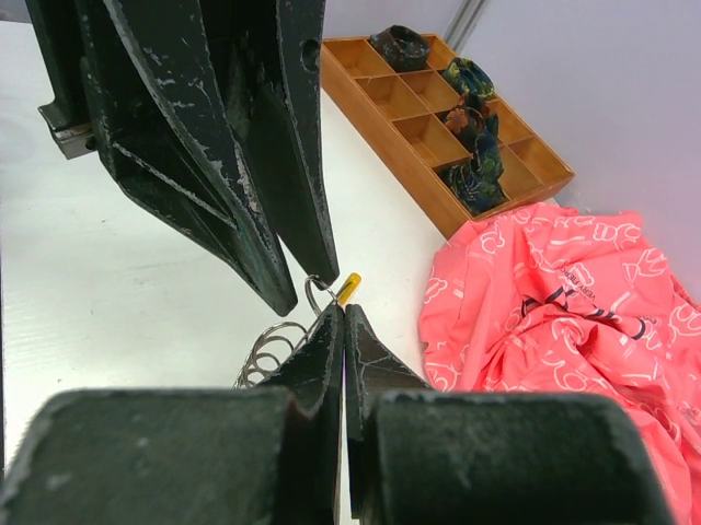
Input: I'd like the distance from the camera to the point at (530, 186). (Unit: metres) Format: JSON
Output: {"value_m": 0.599}
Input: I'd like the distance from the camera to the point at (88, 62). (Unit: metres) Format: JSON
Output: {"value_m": 0.110}
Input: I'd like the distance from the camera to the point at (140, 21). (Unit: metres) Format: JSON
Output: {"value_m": 0.091}
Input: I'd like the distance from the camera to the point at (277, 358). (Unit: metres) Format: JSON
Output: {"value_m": 0.378}
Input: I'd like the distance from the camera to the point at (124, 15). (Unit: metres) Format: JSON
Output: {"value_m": 0.089}
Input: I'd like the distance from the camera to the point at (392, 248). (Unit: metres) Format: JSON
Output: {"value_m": 0.495}
